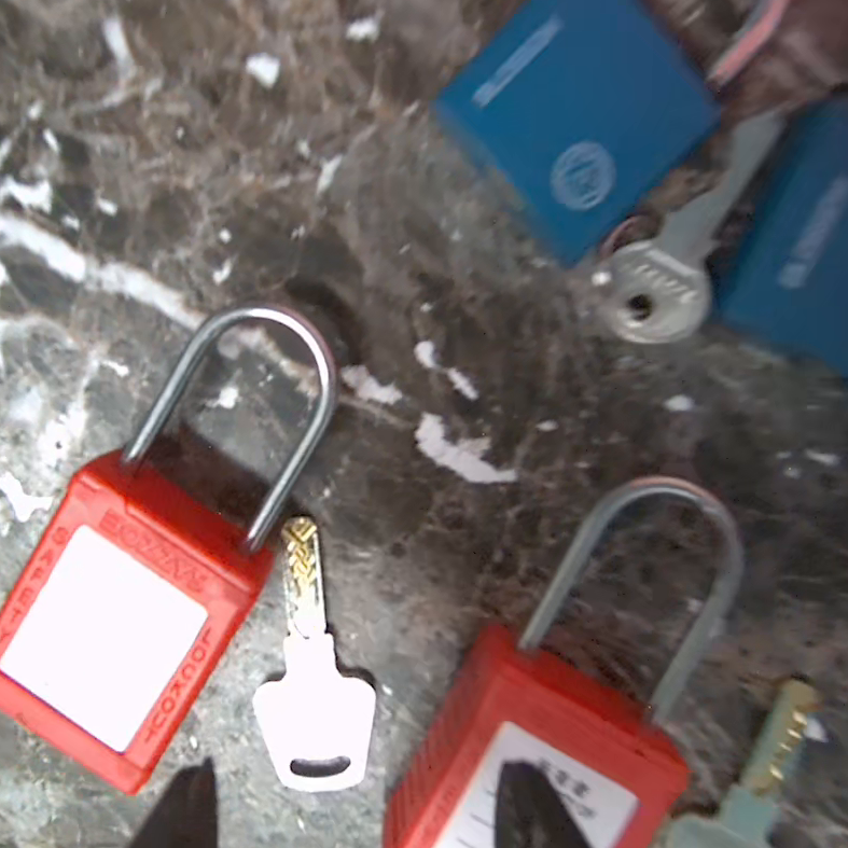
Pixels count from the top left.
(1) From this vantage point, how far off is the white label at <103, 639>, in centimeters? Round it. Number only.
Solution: 13
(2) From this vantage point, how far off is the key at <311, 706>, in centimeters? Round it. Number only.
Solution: 15
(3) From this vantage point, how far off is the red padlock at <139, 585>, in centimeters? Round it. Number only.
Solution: 13
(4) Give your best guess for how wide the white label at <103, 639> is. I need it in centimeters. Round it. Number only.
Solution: 3
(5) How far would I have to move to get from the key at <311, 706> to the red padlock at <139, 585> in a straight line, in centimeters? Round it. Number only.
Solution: 5
